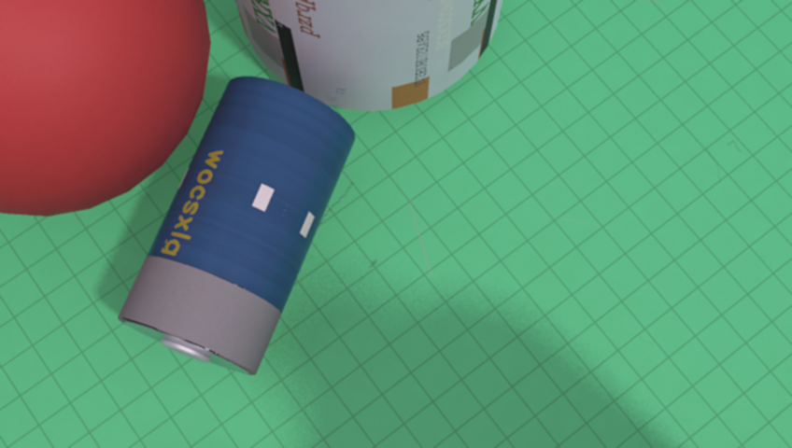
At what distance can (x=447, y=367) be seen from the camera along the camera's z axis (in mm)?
233

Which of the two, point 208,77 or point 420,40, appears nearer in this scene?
point 420,40

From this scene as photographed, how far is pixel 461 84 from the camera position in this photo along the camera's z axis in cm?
25.4

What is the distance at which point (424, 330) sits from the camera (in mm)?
236

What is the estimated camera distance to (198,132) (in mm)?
250

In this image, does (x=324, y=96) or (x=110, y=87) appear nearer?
(x=110, y=87)

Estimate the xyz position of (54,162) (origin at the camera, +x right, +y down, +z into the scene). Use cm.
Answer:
(-6.8, -1.2, 19.5)

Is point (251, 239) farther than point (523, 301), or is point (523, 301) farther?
point (523, 301)

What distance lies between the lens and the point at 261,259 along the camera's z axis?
211mm

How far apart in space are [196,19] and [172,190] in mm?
52

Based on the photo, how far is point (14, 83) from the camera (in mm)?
184

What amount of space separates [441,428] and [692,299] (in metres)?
0.069

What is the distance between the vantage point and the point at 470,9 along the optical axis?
0.702 feet

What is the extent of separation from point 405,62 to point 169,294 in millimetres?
74

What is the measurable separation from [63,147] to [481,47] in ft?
0.343

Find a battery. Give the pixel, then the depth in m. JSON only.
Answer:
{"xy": [240, 225], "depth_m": 0.209}

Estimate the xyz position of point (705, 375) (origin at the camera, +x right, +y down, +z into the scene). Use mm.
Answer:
(74, 36, 233)

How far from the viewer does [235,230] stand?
20.9 cm
